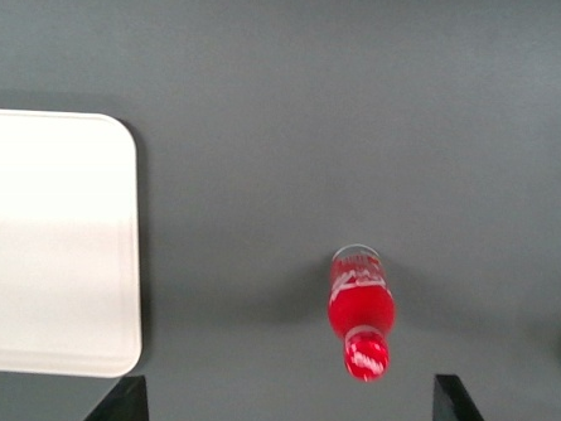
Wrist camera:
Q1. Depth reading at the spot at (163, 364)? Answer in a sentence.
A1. It's roughly 515 mm from the lens.

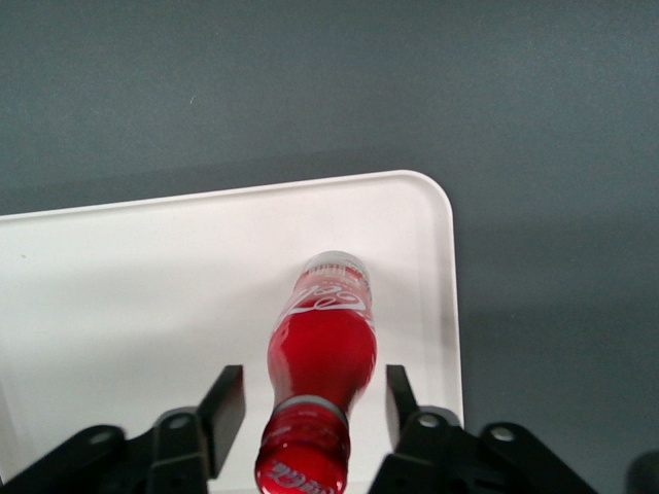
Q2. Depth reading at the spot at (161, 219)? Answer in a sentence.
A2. It's roughly 291 mm from the lens.

